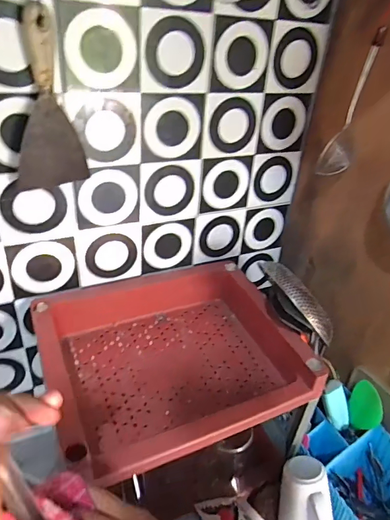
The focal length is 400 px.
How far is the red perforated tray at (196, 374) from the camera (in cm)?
61.8
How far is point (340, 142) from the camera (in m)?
0.574
